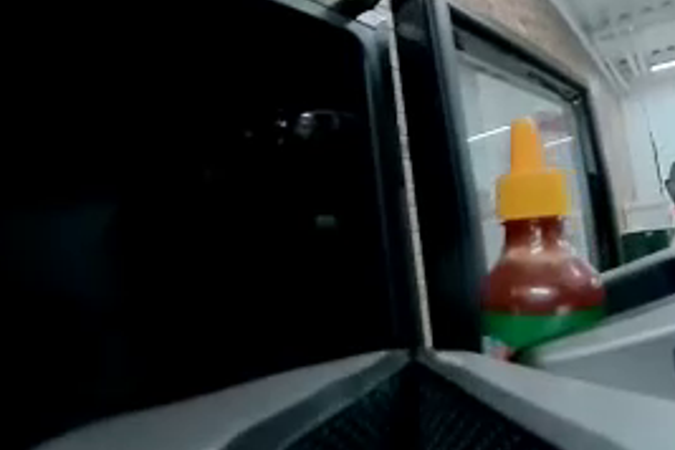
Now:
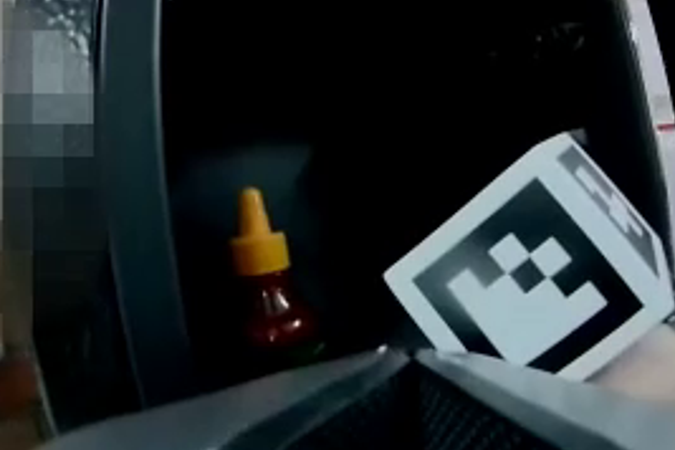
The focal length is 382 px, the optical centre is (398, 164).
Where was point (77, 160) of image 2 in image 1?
moved
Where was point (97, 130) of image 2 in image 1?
out of view
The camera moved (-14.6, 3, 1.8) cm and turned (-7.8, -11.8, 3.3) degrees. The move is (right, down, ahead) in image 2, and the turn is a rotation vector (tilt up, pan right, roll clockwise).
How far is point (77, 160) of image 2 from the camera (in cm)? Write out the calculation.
Match in image 1: it moved, so can't triangulate
Estimated depth ≈ 6.6 cm
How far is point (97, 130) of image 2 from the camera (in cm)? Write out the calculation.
Match in image 1: out of view, so can't triangulate
Estimated depth ≈ 6.9 cm
